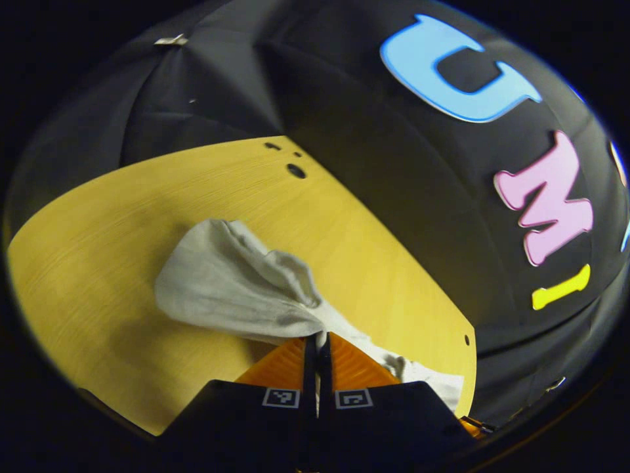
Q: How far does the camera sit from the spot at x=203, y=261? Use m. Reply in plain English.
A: The spot at x=203, y=261 lies at roughly 0.151 meters from the camera.
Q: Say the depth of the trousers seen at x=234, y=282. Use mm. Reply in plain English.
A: From where the picture was taken, the trousers seen at x=234, y=282 is about 148 millimeters away.
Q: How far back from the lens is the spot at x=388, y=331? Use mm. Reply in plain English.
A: Along the camera's viewing axis, the spot at x=388, y=331 is 326 millimeters out.
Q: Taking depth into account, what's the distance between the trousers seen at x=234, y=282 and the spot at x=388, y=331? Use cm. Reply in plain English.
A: The segment joining the trousers seen at x=234, y=282 and the spot at x=388, y=331 has a length of 30.4 centimeters.
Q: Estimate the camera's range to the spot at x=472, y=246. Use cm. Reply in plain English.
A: The spot at x=472, y=246 is at a depth of 46.4 centimeters.
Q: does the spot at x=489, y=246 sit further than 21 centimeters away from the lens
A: Yes
